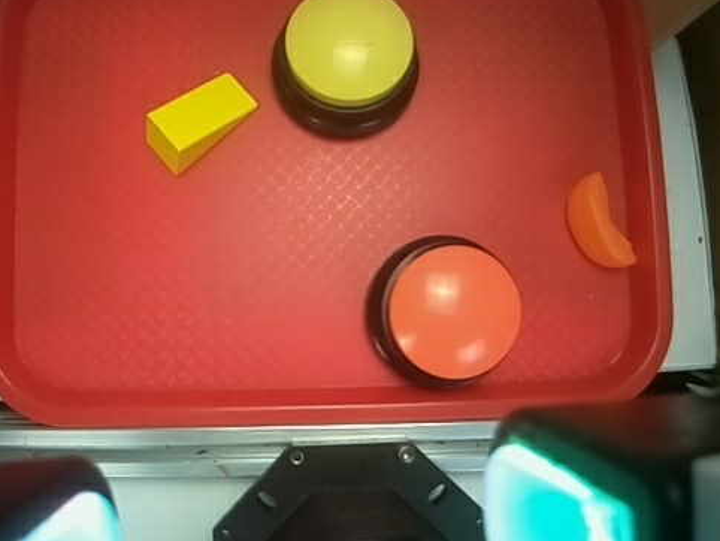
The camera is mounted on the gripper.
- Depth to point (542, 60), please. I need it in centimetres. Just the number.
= 31.4
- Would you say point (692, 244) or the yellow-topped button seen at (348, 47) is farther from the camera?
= point (692, 244)
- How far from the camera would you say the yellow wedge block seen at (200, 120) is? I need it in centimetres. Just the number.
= 27.2
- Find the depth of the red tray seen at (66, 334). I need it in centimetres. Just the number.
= 26.1
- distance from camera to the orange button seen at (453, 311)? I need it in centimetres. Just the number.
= 25.8
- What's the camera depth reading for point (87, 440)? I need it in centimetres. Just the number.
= 25.4
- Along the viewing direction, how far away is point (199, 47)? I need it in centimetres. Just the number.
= 29.2
